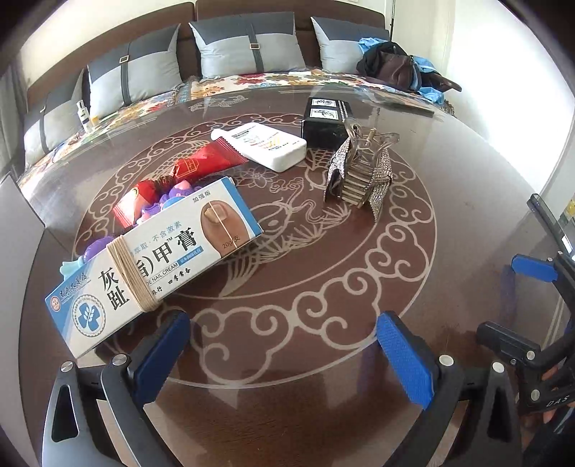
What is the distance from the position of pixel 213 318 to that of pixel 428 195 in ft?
0.703

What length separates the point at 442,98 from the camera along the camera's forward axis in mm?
762

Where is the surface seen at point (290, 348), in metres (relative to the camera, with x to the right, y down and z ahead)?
(0.005, 0.051, 0.106)

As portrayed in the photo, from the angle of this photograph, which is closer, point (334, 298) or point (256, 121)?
point (334, 298)

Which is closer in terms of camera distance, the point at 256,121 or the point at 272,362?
the point at 272,362

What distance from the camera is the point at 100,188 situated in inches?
7.77

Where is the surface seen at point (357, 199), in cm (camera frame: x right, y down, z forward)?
(5.9, -3.8, 16.1)

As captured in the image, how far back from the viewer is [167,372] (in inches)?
3.07

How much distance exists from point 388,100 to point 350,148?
1.209 feet

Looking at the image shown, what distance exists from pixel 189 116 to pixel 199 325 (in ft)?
1.156

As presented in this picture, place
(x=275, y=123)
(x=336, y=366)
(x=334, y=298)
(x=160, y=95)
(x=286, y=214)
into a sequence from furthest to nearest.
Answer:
(x=160, y=95) → (x=275, y=123) → (x=286, y=214) → (x=334, y=298) → (x=336, y=366)

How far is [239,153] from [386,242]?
147mm

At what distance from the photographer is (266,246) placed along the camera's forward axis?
0.472 ft

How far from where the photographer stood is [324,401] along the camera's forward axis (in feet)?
0.291

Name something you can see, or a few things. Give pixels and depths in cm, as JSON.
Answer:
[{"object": "round brown table", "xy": [323, 272], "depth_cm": 13.2}, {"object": "white tube", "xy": [262, 145], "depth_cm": 19.4}, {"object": "red packet", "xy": [201, 163], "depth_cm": 16.5}, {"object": "black box", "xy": [325, 120], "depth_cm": 19.6}, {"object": "rhinestone bow hair clip", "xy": [361, 172], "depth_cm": 15.1}]

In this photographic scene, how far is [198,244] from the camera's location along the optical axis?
0.111 m

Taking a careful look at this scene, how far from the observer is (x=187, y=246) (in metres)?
0.109

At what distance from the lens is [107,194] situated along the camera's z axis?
0.188 meters
